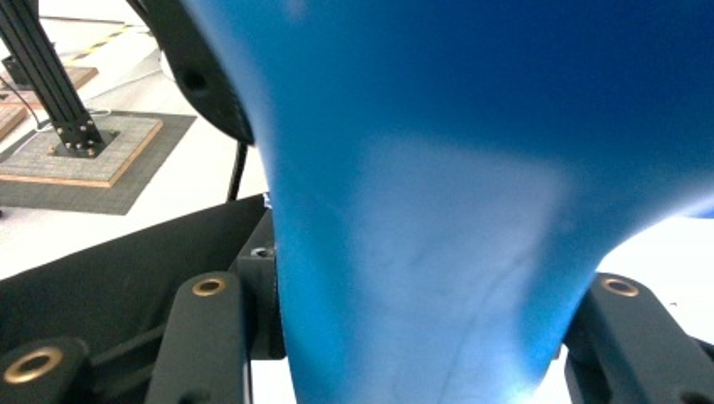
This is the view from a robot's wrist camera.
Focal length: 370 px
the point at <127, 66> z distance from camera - 1891 millimeters.
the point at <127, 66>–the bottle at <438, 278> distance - 2311 millimeters.
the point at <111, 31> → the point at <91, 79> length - 731 millimeters.
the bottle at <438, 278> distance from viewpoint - 55 millimeters.
